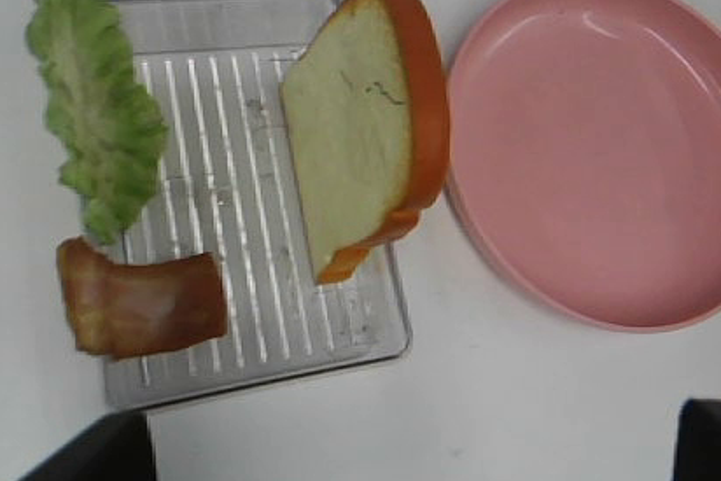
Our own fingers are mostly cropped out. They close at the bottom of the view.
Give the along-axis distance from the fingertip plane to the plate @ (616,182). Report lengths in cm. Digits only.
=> 37.5
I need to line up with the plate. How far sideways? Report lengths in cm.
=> 12.5 right
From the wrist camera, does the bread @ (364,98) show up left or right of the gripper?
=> left
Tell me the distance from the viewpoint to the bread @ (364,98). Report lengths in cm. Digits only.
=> 35.9
